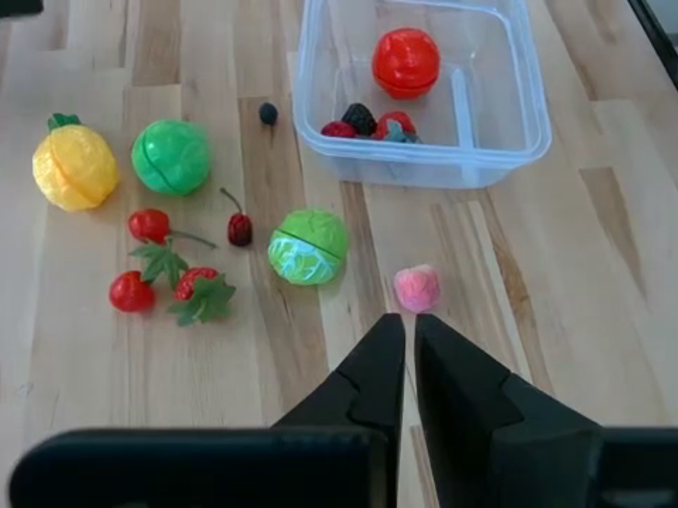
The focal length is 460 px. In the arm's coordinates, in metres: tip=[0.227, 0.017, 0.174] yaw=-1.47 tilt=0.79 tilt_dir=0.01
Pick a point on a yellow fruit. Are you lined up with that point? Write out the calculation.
Yellow fruit: pixel (75, 164)
Going straight down, the gripper lands at: (363, 421)
Offset right in the picture ~ -0.189 m
Offset up in the picture ~ 0.148 m
Picture right, in the arm's axes = (cos(yaw), sin(yaw)) = (cos(-1.47), sin(-1.47)) = (0.101, -0.995)
Picture up, in the arm's axes = (-sin(yaw), cos(yaw)) = (0.995, 0.101)
Move = offset right * picture right + offset up * picture up = -0.189 * (0.101, -0.995) + 0.148 * (0.995, 0.101) = (0.128, 0.203) m
Target = tip + move = (0.227, 0.017) + (0.128, 0.203) = (0.355, 0.220) m
Distance to move = sqrt(0.128**2 + 0.203**2) = 0.240 m
Lined up (within 0.02 m)? 0.240 >= 0.02, so no
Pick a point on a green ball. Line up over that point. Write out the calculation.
Green ball: pixel (171, 153)
Going straight down, the gripper lands at: (363, 421)
Offset right in the picture ~ -0.131 m
Offset up in the picture ~ 0.161 m
Picture right, in the arm's axes = (cos(yaw), sin(yaw)) = (cos(-1.47), sin(-1.47)) = (0.101, -0.995)
Picture up, in the arm's axes = (-sin(yaw), cos(yaw)) = (0.995, 0.101)
Move = offset right * picture right + offset up * picture up = -0.131 * (0.101, -0.995) + 0.161 * (0.995, 0.101) = (0.147, 0.147) m
Target = tip + move = (0.227, 0.017) + (0.147, 0.147) = (0.374, 0.164) m
Distance to move = sqrt(0.147**2 + 0.147**2) = 0.208 m
Lined up to begin with (within 0.02 m)? 0.208 >= 0.02, so no
